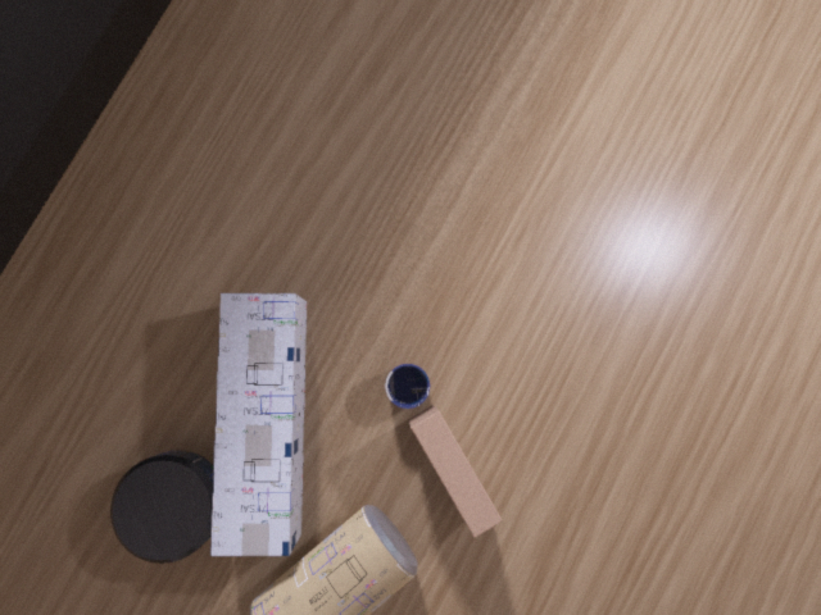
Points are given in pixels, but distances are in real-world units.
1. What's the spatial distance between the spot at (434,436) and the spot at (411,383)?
78 millimeters
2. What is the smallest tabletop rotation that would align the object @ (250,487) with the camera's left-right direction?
90°
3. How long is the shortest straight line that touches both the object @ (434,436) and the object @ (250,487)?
91 millimeters
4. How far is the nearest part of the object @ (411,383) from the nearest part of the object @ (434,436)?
8 millimeters
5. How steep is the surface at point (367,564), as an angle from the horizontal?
7°
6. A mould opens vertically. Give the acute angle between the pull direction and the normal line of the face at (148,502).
0°
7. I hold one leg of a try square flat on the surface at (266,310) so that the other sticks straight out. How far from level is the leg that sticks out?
90°
